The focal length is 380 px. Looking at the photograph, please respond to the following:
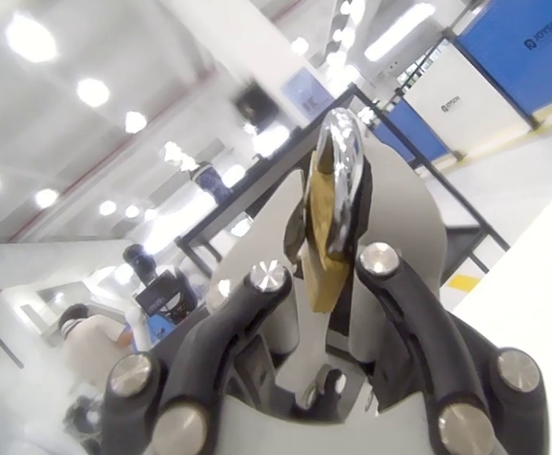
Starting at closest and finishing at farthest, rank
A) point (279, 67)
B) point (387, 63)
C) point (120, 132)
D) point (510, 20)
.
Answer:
point (510, 20) → point (279, 67) → point (120, 132) → point (387, 63)

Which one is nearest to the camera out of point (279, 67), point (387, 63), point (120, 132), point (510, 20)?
point (510, 20)

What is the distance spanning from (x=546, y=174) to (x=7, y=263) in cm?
635.3

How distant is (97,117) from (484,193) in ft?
14.938

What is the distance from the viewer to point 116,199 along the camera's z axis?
668.0 cm

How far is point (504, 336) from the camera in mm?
445

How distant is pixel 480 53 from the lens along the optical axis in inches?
99.96

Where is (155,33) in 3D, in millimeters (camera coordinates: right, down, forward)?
(-1406, -2244, 4326)

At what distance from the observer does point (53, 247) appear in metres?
6.250

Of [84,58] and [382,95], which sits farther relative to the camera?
[382,95]

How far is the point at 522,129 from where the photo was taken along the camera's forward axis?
2732mm

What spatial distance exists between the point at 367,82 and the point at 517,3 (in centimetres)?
439.9

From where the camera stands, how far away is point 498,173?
2649 millimetres

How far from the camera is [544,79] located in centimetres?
228.5

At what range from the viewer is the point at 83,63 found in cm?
407.0

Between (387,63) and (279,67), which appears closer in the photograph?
(279,67)

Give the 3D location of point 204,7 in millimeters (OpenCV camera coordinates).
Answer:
(-715, -2130, 3535)

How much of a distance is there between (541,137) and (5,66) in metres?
4.588

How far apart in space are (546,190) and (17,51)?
14.225 feet

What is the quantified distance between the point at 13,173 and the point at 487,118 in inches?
206.59

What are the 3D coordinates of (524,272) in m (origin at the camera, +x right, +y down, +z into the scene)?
(0.348, 0.067, 0.495)

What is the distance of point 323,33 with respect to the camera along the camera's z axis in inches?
233.23
